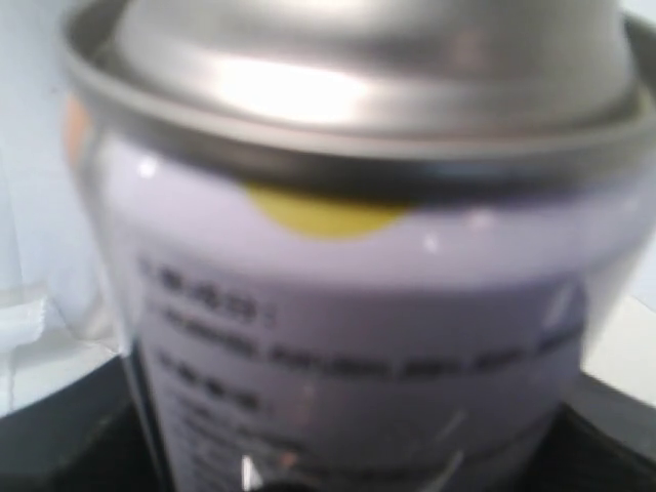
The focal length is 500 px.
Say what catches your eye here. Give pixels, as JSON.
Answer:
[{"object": "blurred can", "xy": [349, 308]}]

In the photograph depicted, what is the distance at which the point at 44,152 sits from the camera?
1.699 ft

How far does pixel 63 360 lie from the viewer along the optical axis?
657 millimetres

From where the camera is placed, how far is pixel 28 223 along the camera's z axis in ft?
1.803

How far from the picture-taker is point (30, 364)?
25.17 inches

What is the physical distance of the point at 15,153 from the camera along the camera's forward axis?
50.2 centimetres

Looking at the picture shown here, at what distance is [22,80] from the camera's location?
470mm

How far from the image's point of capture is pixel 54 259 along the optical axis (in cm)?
59.6

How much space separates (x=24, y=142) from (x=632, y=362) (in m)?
0.531

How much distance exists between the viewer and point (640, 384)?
0.206m

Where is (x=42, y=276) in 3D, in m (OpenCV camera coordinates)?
(-0.333, 0.062, 0.598)

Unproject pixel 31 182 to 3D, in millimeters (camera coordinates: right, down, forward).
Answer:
(-305, -42, 527)
